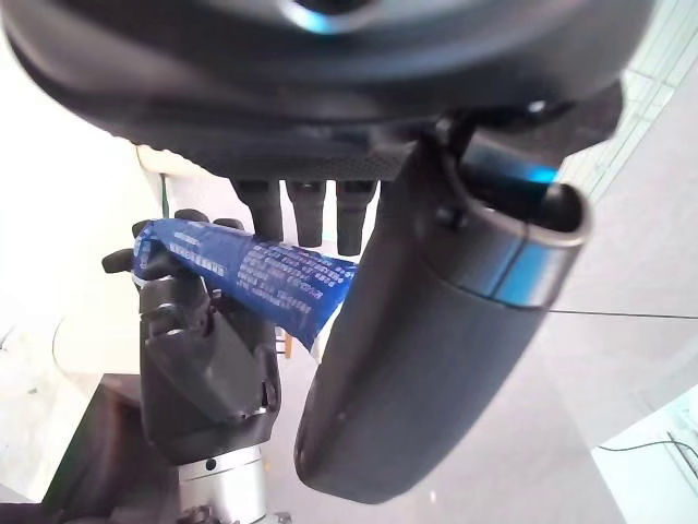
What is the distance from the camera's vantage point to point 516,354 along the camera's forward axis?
0.058 meters

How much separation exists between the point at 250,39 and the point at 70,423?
55.7 centimetres

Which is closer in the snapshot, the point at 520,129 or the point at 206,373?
the point at 520,129

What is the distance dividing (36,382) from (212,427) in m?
0.308

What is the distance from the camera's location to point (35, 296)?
35.6 cm

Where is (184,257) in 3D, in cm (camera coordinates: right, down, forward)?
(-8.7, -0.8, 17.4)

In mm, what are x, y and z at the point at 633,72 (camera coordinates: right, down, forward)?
(609, -424, 690)

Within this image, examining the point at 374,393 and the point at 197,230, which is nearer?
the point at 374,393

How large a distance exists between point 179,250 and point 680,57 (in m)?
1.023

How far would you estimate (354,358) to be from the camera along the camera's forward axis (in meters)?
0.068

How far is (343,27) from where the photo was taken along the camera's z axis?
3.9 cm

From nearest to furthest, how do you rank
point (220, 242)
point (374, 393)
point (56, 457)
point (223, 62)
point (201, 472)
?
point (223, 62)
point (374, 393)
point (220, 242)
point (201, 472)
point (56, 457)

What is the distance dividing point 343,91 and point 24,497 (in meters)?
0.533

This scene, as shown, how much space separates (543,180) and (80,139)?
616 millimetres

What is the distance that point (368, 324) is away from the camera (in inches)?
2.55

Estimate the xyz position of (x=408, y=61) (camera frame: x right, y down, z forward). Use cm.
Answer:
(0.7, -2.6, 4.1)

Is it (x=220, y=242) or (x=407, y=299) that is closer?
(x=407, y=299)

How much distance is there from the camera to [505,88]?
4.4 cm

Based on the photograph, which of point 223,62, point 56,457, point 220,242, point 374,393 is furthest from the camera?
point 56,457

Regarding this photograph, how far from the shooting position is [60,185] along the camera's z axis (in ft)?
1.453

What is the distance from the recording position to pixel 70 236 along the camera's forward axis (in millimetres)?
421

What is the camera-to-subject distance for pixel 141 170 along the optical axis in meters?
0.577
